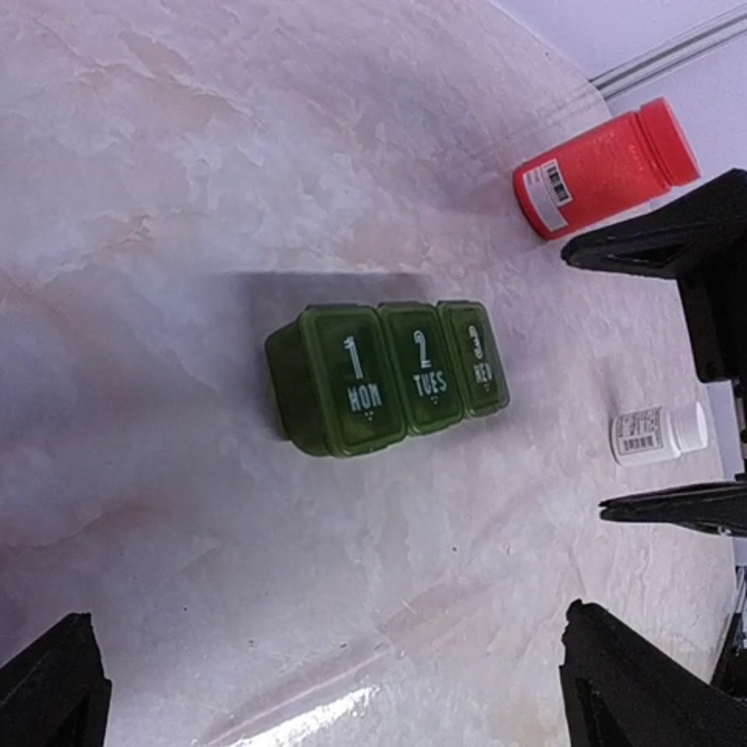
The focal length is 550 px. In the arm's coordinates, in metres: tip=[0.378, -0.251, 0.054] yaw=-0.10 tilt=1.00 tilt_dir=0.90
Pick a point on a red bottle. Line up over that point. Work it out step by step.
Red bottle: pixel (604, 167)
Where the gripper would land: (213, 623)
Error right in the image ~ 0.188 m
Error up in the image ~ 0.208 m
Image right, in the arm's axes = (cos(yaw), sin(yaw)) = (cos(-0.10), sin(-0.10)) = (0.995, -0.100)
Image up, in the arm's axes = (-sin(yaw), cos(yaw)) = (0.100, 0.995)
Move = error right * image right + error up * image up = 0.188 * (0.995, -0.100) + 0.208 * (0.100, 0.995) = (0.208, 0.188) m
Target = tip + move = (0.378, -0.251) + (0.208, 0.188) = (0.586, -0.063) m
Length of the move = sqrt(0.208**2 + 0.188**2) = 0.280 m
Lined up before the move (within 0.02 m)? 0.280 >= 0.02, so no
